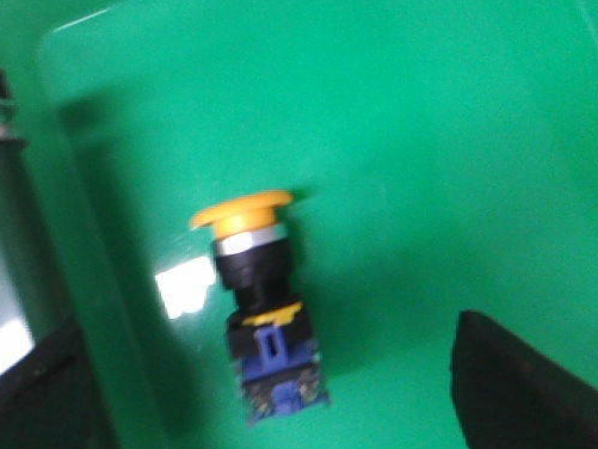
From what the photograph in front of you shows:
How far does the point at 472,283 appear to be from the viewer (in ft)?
0.804

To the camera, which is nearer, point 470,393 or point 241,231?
point 470,393

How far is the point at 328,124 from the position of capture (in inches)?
9.76

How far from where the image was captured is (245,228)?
21.3 cm

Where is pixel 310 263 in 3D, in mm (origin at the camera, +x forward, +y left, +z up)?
(245, -5, -16)

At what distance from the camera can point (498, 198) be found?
0.247 metres

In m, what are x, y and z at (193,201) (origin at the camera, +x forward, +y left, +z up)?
(0.245, 0.044, 0.010)

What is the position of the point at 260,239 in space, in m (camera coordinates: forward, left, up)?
(0.214, 0.014, -0.005)

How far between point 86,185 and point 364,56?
0.130 metres

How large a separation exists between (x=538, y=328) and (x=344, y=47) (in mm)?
140

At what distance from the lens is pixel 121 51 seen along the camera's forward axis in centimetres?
24.7

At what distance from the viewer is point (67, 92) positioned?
24.5 centimetres

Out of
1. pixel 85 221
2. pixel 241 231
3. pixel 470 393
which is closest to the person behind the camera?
pixel 470 393

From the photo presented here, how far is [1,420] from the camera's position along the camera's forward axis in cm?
7.9

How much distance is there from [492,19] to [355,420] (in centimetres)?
17.5

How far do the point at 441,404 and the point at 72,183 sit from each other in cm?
17.5

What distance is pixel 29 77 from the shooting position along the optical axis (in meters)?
0.238

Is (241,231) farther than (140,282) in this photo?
No

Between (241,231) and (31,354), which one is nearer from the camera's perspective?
(31,354)

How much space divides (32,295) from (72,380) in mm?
85

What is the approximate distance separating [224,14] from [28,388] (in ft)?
0.655

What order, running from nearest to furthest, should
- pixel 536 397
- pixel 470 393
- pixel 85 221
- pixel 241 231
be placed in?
pixel 536 397
pixel 470 393
pixel 241 231
pixel 85 221

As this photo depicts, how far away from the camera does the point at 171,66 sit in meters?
0.248
